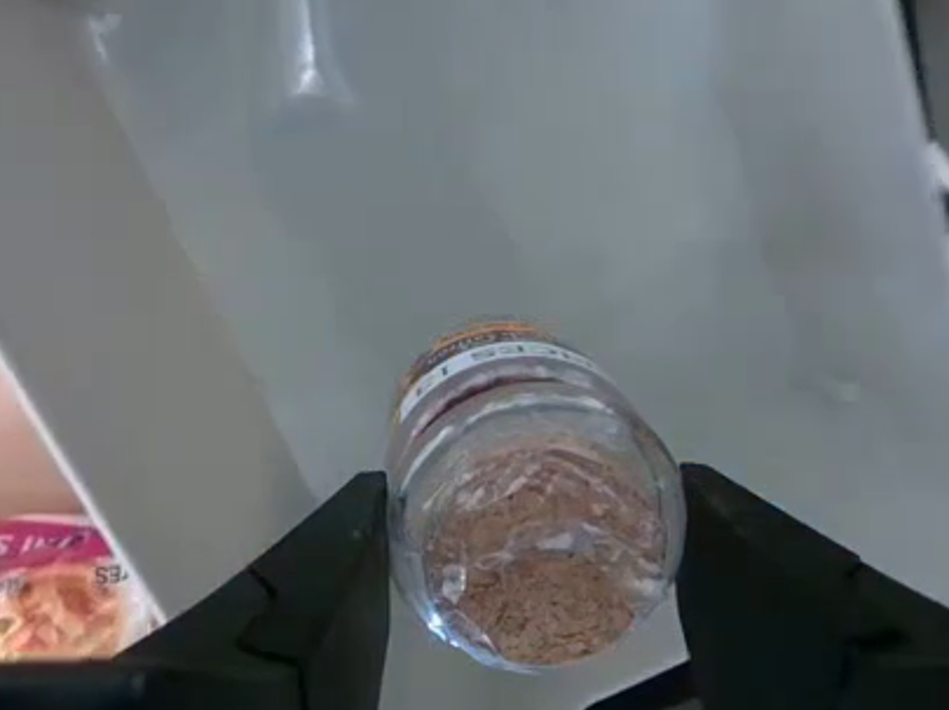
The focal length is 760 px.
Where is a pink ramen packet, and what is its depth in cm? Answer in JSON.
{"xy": [8, 591], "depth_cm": 13.5}
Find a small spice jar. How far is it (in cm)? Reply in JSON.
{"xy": [537, 516], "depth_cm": 8.5}
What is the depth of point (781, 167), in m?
0.163
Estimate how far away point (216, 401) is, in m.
0.153
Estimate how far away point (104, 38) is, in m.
0.153
